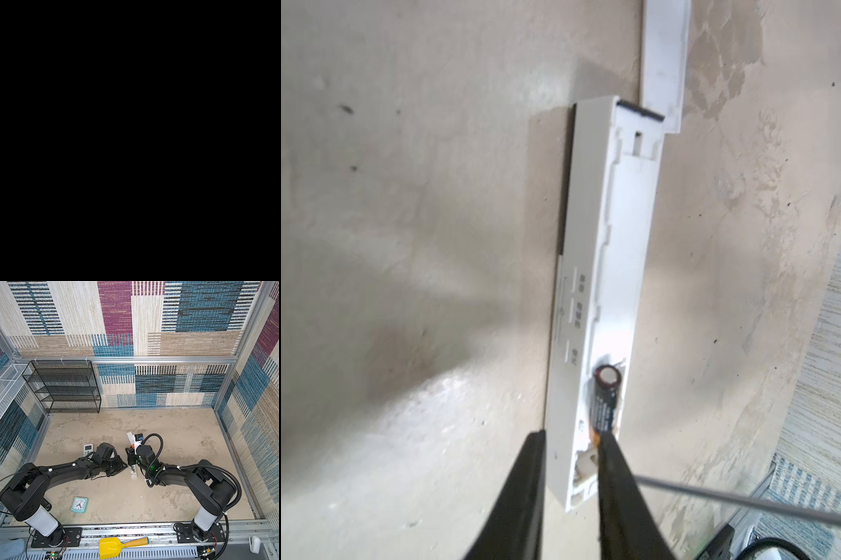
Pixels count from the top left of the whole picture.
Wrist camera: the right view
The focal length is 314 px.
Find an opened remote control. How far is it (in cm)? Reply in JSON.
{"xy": [622, 232], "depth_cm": 11.0}
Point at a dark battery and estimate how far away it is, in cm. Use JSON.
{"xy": [605, 400], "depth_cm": 12.2}
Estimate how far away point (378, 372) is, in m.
0.091
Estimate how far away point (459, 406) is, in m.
0.111
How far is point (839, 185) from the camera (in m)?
0.408
